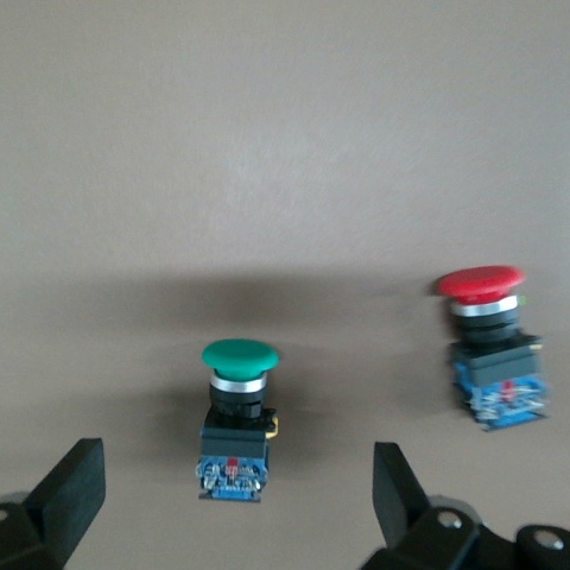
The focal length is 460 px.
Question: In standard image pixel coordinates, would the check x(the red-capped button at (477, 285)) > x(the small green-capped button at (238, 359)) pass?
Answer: Yes.

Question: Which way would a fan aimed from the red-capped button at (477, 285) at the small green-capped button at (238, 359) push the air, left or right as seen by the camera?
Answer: Left.

